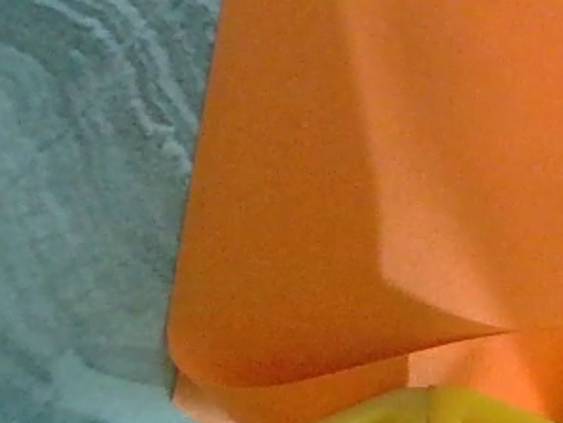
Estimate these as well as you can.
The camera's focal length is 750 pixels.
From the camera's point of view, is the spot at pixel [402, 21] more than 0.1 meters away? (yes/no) no
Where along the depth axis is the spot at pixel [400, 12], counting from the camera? around 0.070 meters
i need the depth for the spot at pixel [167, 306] around 0.072 meters
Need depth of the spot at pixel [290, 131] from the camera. around 0.070 meters
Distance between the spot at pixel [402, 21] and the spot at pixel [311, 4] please around 0.010 meters
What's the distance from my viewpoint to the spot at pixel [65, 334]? around 0.068 meters
